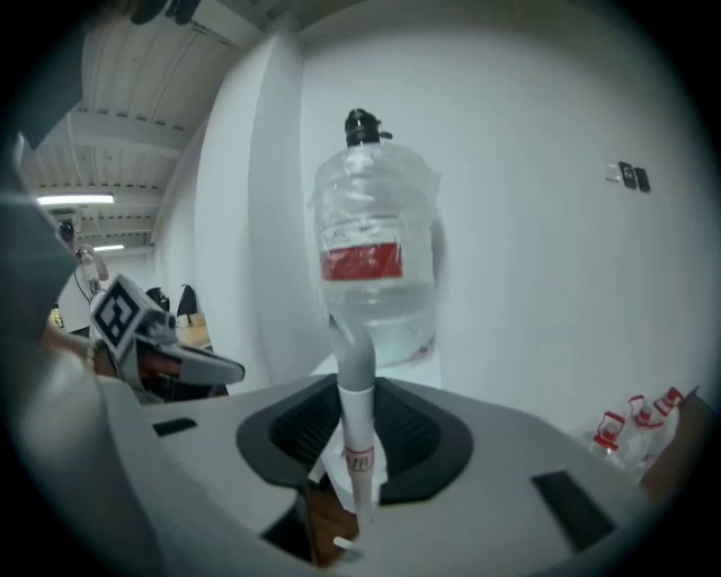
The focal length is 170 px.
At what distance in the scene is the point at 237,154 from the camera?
1.314 ft

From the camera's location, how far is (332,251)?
0.974 ft

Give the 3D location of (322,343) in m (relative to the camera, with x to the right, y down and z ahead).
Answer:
(-0.162, 0.242, 0.701)

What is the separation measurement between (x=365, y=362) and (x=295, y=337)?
54.0 cm

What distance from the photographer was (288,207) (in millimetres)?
544

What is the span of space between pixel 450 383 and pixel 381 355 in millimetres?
363

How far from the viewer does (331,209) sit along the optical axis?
28.3 cm

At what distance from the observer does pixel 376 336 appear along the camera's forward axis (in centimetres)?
29.4

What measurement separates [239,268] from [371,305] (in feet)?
1.384

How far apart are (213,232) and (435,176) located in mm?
725

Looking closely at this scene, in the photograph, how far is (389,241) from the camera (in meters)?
0.264

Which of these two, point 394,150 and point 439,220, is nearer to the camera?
point 394,150

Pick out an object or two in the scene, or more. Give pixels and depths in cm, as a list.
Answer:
- broom handle [356,417]: 9.5 cm

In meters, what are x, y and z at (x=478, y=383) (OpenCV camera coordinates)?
(0.384, 0.316, 0.444)

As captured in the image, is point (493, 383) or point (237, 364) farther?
point (493, 383)

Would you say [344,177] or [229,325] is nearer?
[344,177]

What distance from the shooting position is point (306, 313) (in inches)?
24.56

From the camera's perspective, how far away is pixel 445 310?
46.4cm
